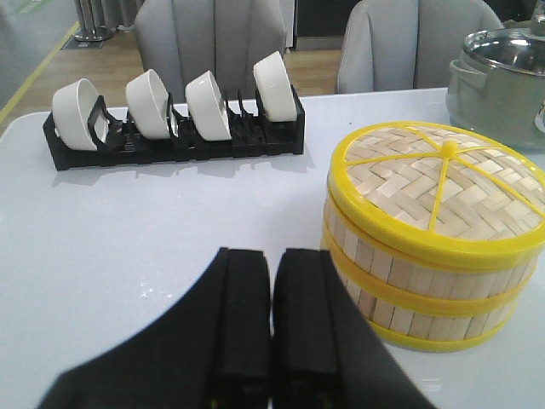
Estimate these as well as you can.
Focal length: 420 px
quick check: the spot at pixel 163,297 or the spot at pixel 383,273 closer to cam?

spot at pixel 383,273

what depth is the spot at pixel 63,126 at
(Unit: centimetres) Just the number.

63.1

which of the spot at pixel 233,129 and the spot at pixel 247,325 does the camera see from farther away

spot at pixel 233,129

is the camera less than 20 centimeters away from the spot at pixel 360,155

no

what depth is the spot at pixel 37,375 at
(Unit: centimetres) Just the number.

39.2

